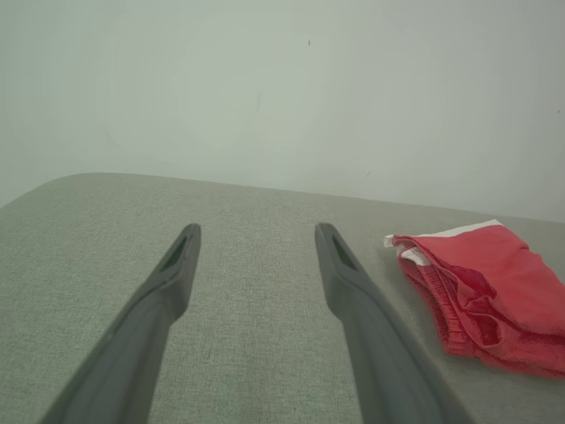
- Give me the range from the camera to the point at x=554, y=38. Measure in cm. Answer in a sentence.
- The image puts the point at x=554, y=38 at a depth of 59.3 cm.
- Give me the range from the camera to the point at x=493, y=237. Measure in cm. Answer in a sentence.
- The image puts the point at x=493, y=237 at a depth of 32.5 cm.
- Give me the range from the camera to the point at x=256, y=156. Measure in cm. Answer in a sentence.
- The image puts the point at x=256, y=156 at a depth of 64.7 cm.
